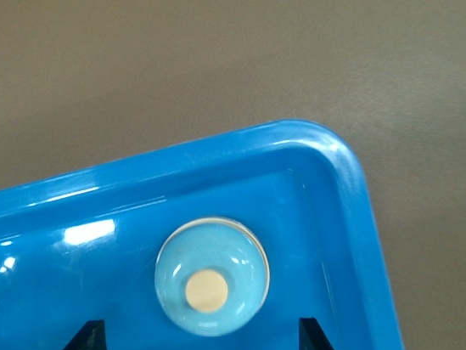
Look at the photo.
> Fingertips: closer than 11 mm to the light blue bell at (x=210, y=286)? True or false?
False.
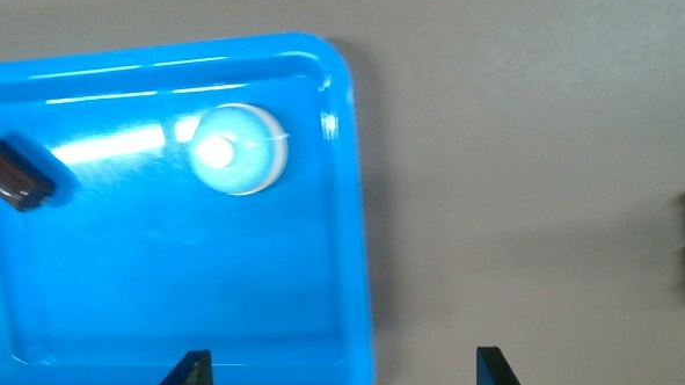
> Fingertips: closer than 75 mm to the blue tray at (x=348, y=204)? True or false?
False.
